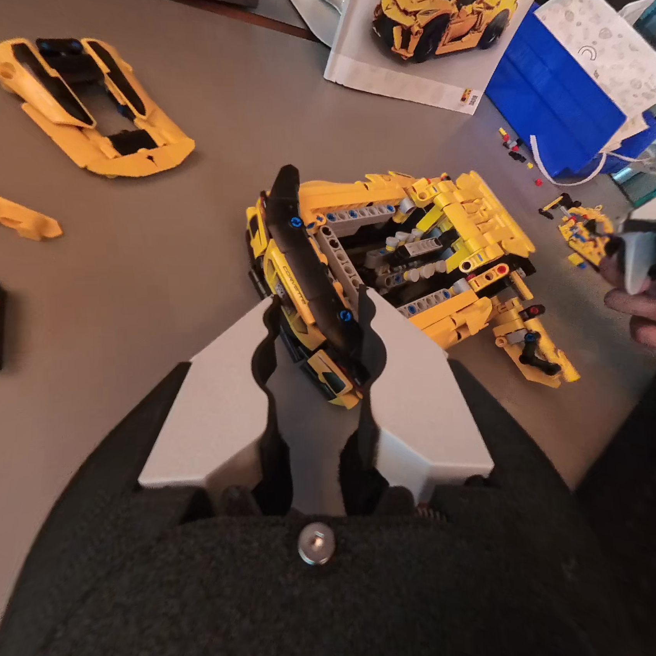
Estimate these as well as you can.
Between the surface at [436, 103] and the black spoiler located at [297, 252], which is nearer the lens? Answer: black spoiler located at [297, 252]
Need depth of the grey table located at [193, 260] from the camera. Report lengths in centimeters. Number only. Answer: 17.8
How far apart are the yellow body panel located at [81, 110] and the grey table located at [193, 260] in real space, point to point (centimeters)? Number only. Answer: 10.2
